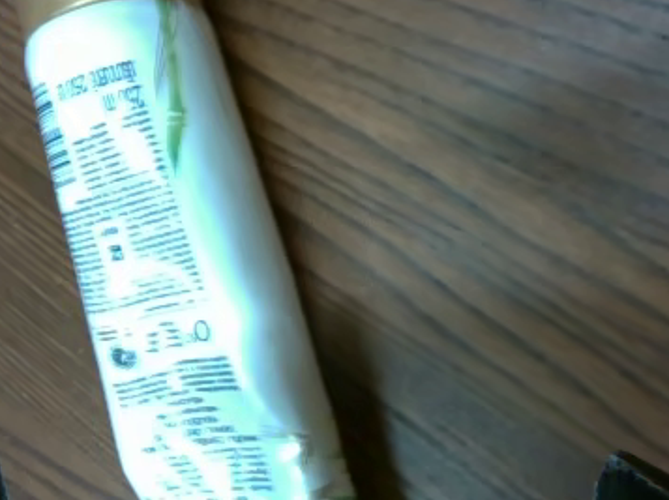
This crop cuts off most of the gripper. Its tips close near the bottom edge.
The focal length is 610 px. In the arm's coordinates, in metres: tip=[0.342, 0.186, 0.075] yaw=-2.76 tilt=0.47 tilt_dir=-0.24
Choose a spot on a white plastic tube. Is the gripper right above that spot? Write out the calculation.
White plastic tube: at (212, 384)
Spot straight below the gripper: (408, 343)
Error right in the image ≈ -0.043 m
Error up in the image ≈ -0.007 m
Image right, in the arm's axes = (cos(yaw), sin(yaw)) = (cos(-2.76), sin(-2.76)) = (-0.928, -0.372)
Image up, in the arm's axes = (-sin(yaw), cos(yaw)) = (0.372, -0.928)
Move = error right * image right + error up * image up = -0.043 * (-0.928, -0.372) + (-0.007) * (0.372, -0.928) = (0.037, 0.022) m
New position = tip + move = (0.342, 0.186) + (0.037, 0.022) = (0.379, 0.208) m
Length of the move = sqrt(0.037^2 + 0.022^2) = 0.043 m
Lined up (within 0.02 m)? 0.043 >= 0.02, so no
